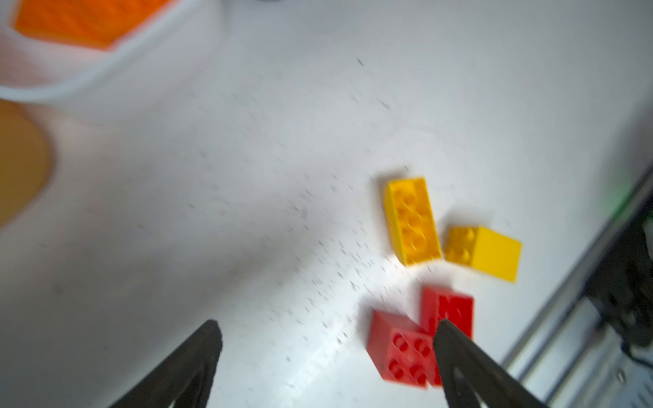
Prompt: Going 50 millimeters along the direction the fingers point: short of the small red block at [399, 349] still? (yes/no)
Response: no

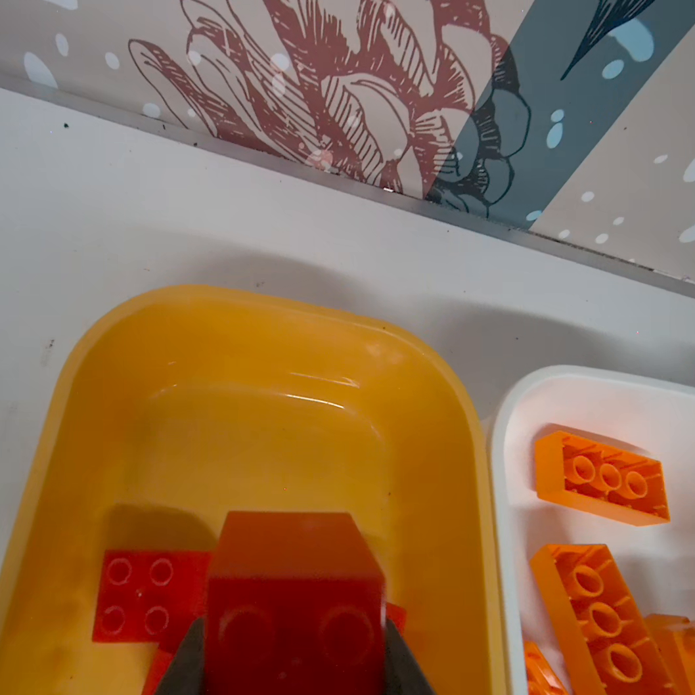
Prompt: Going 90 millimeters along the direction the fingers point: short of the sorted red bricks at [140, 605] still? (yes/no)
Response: no

